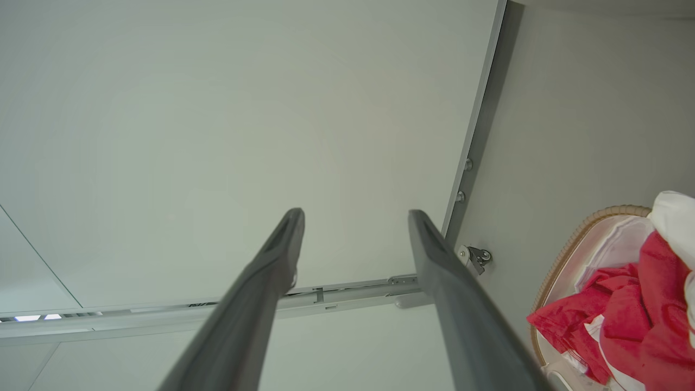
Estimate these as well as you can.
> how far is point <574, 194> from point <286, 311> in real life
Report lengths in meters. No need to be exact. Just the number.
0.75
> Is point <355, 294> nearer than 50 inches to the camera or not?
yes
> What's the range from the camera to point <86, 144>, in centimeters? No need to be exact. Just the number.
54
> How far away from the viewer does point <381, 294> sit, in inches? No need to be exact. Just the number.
34
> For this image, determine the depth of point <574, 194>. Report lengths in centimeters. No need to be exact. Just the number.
48
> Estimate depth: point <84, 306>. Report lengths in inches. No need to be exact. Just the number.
31
